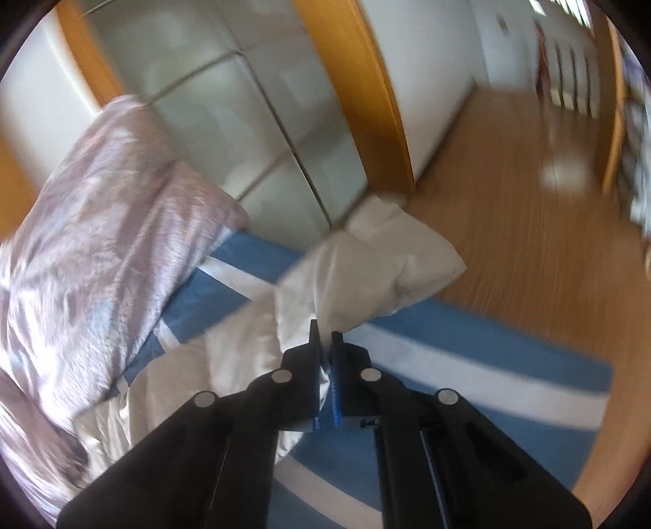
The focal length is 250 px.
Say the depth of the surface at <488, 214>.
Approximately 100.4 cm.

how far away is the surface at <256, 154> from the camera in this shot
Approximately 85.7 cm.

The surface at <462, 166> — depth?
Approximately 127.1 cm.

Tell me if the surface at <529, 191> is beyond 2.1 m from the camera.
No.

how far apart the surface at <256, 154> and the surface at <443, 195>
Approximately 94.9 cm.

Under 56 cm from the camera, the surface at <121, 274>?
Yes.

